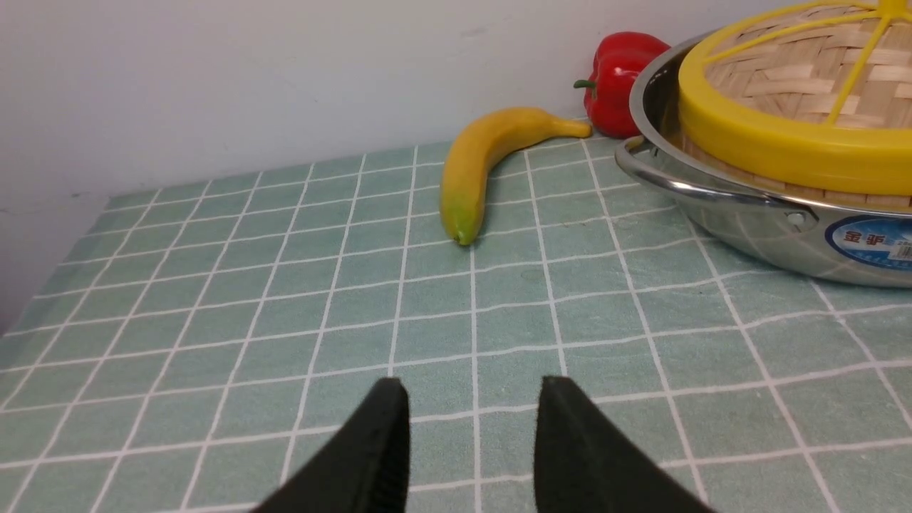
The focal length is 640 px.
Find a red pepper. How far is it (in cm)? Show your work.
Location: (628, 50)
Edge pixels: (598, 130), (633, 32)
Size in pixels = √((633 - 598)² + (130 - 32)²) = 104 px
Actual size ≈ 7.7 cm
Distance from the camera = focal length · actual size / size in pixels = 640 · 7.7 / 104 = 47.4 cm
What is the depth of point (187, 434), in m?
0.33
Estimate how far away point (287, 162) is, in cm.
56.3
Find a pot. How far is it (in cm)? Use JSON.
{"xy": [834, 241], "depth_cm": 31.0}
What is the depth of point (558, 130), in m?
0.53
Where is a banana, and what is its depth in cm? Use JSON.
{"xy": [511, 129], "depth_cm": 50.3}
